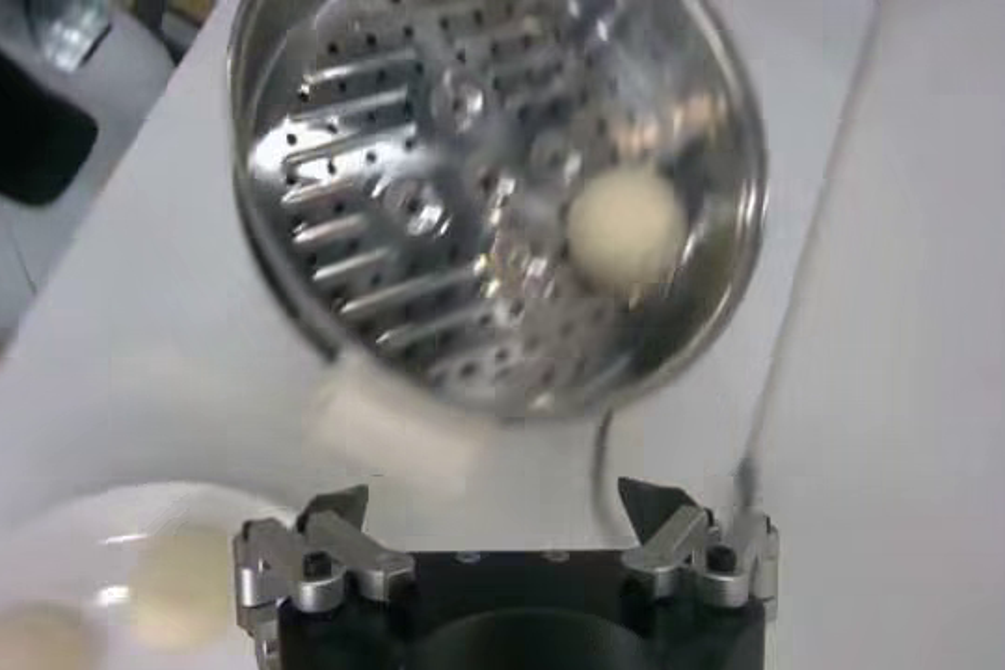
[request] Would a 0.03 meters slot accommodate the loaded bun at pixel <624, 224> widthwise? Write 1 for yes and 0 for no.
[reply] 0
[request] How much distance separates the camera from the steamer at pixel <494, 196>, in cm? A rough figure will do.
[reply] Seen from the camera, the steamer at pixel <494, 196> lies at a depth of 38 centimeters.
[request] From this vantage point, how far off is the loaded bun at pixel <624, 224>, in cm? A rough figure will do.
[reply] The loaded bun at pixel <624, 224> is at a depth of 36 centimeters.
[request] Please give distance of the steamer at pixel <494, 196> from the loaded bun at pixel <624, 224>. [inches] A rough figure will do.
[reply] In the real scene, the steamer at pixel <494, 196> and the loaded bun at pixel <624, 224> are separated by 3 inches, point to point.
